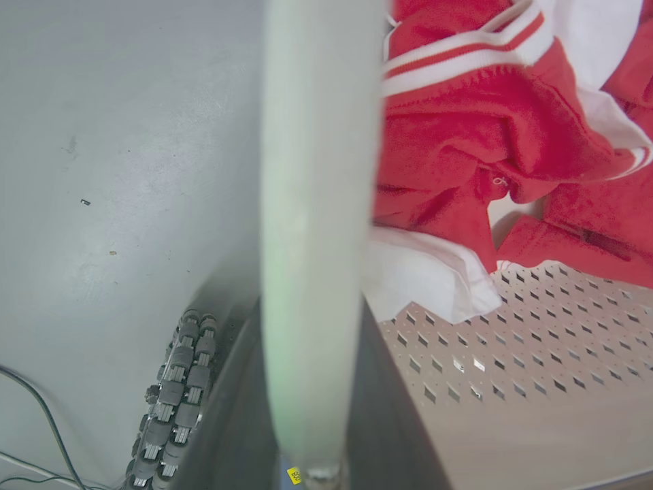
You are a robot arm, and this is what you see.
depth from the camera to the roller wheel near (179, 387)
33.5 centimeters.

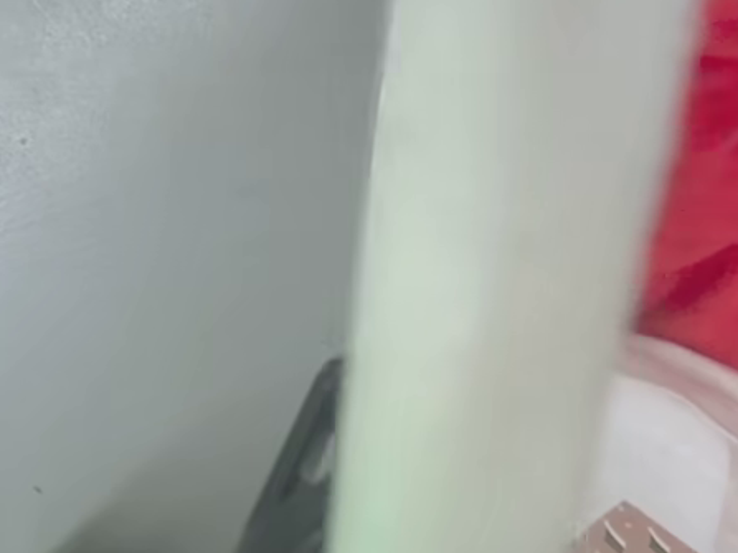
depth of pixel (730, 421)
18.4 centimeters.

